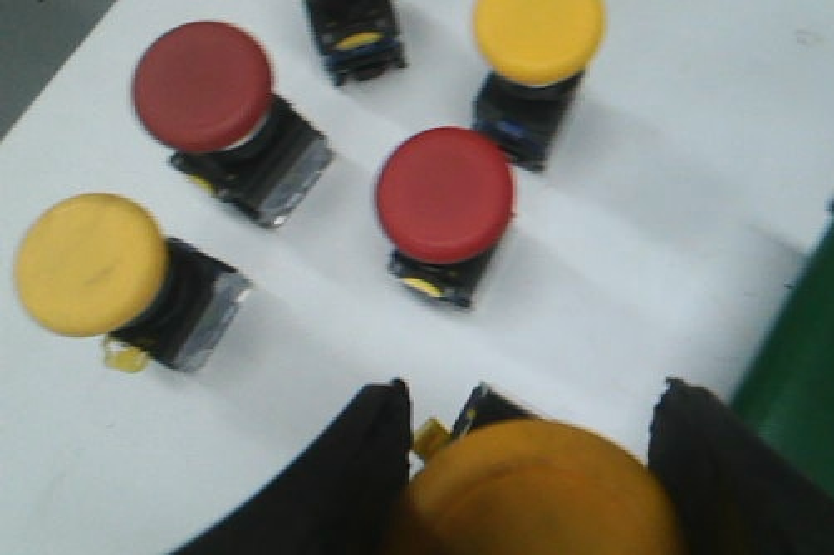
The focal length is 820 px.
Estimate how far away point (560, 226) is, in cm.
29.4
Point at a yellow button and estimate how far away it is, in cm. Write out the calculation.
Pixel: (90, 265)
Opposite edges: (59, 203), (120, 325)
Span in the image = sqrt((120 - 59)^2 + (325 - 203)^2) = 136 px
Actual span ≈ 3.7 cm
Depth = focal length * actual span / span in the image = 820 * 3.7 / 136 = 22.3 cm
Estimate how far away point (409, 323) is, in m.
0.285
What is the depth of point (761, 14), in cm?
31.6
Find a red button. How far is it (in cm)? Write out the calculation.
Pixel: (205, 78)
Opposite edges: (133, 87), (271, 87)
Span in the image = 271 - 133 = 138 px
Actual span ≈ 3.6 cm
Depth = focal length * actual span / span in the image = 820 * 3.6 / 138 = 21.4 cm
